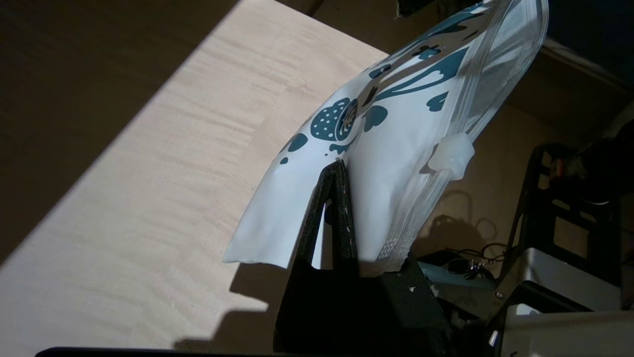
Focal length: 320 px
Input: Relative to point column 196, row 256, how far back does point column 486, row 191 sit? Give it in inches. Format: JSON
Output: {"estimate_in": 38.1}
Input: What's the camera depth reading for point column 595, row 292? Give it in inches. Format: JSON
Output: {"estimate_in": 17.5}
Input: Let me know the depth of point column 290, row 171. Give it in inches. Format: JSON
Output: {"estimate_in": 5.3}
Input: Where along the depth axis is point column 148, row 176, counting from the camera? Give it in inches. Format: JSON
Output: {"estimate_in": 8.4}
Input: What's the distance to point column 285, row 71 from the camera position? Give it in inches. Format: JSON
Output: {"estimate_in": 10.9}
